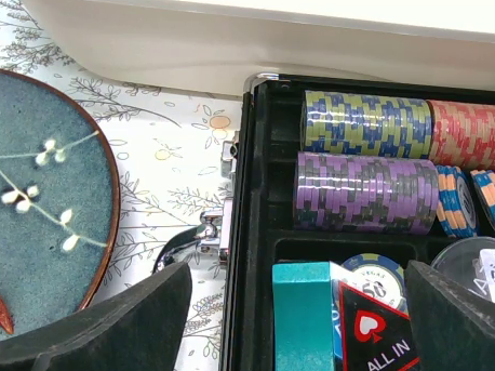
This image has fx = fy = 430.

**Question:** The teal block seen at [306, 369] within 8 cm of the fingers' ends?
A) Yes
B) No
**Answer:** A

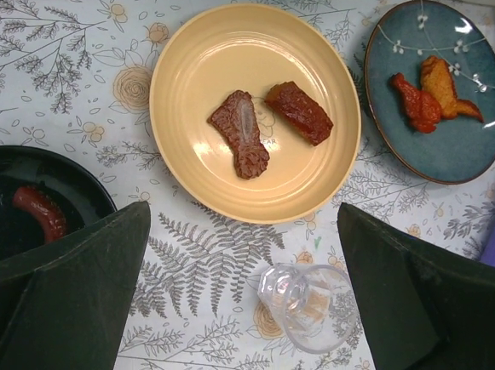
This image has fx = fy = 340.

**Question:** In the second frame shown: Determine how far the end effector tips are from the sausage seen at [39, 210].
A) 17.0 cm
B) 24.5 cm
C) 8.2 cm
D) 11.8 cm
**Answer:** A

